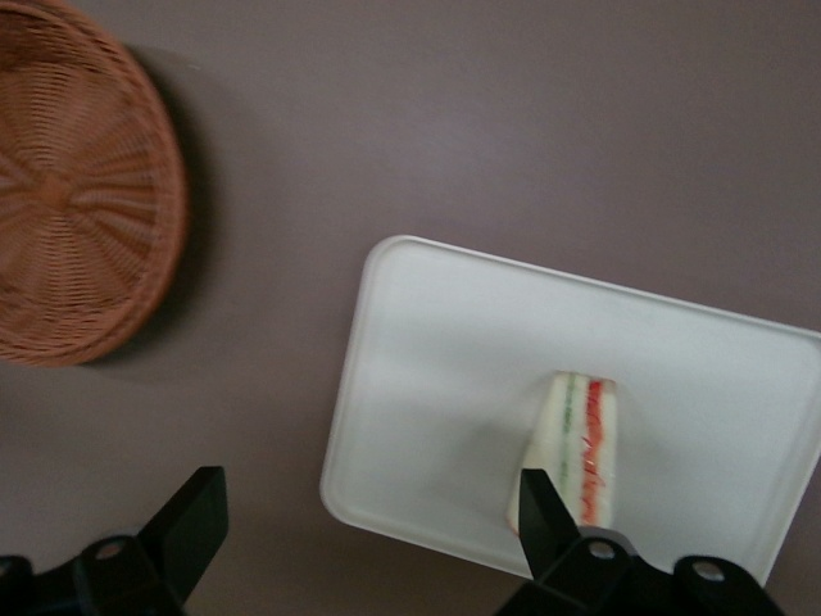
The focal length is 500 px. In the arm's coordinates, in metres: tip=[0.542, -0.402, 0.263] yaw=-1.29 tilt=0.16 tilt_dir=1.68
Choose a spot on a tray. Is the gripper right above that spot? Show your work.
Tray: at (463, 334)
Where the gripper would land: (446, 334)
Error right in the picture ≈ 0.015 m
Error up in the picture ≈ 0.001 m
Picture right, in the arm's axes = (cos(yaw), sin(yaw)) = (cos(-1.29), sin(-1.29)) = (0.277, -0.961)
Picture up, in the arm's axes = (-sin(yaw), cos(yaw)) = (0.961, 0.277)
Move = error right · picture right + error up · picture up = 0.015 · (0.277, -0.961) + 0.001 · (0.961, 0.277) = (0.005, -0.014) m
New position = tip + move = (0.542, -0.402) + (0.005, -0.014) = (0.547, -0.416) m
Distance to move = √(0.005² + (-0.014)²) = 0.015 m
Lined up (within 0.02 m)? 0.015 < 0.02, so yes
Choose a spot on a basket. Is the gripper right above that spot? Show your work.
Basket: at (93, 182)
Where the gripper would land: (446, 334)
Error right in the picture ≈ -0.304 m
Error up in the picture ≈ 0.130 m
Picture right, in the arm's axes = (cos(yaw), sin(yaw)) = (cos(-1.29), sin(-1.29)) = (0.277, -0.961)
Picture up, in the arm's axes = (-sin(yaw), cos(yaw)) = (0.961, 0.277)
Move = error right · picture right + error up · picture up = -0.304 · (0.277, -0.961) + 0.130 · (0.961, 0.277) = (0.041, 0.328) m
New position = tip + move = (0.542, -0.402) + (0.041, 0.328) = (0.583, -0.074) m
Distance to move = √(0.041² + 0.328²) = 0.331 m
Lined up (within 0.02 m)? 0.331 ≥ 0.02, so no
